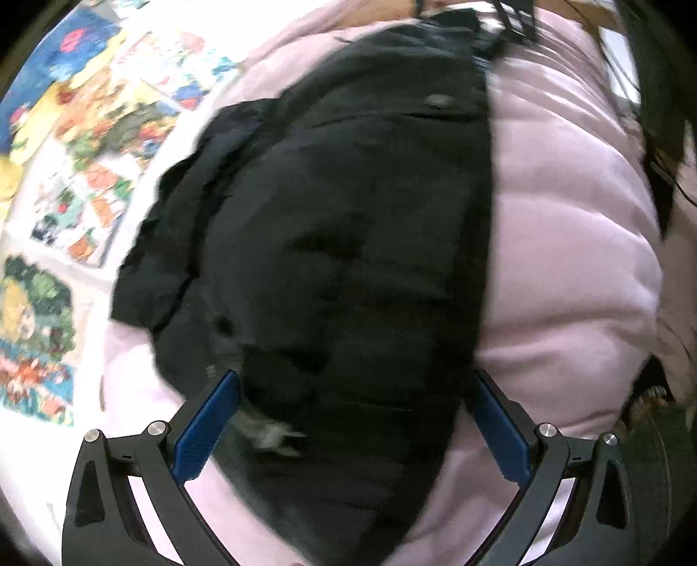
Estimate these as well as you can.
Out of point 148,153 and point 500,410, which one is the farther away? point 148,153
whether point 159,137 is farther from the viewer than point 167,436 yes
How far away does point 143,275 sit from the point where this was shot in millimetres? roughly 313 mm
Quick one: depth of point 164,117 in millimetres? roughly 503 mm
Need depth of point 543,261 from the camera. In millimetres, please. roughly 88 mm
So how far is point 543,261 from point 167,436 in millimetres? roughly 153 mm
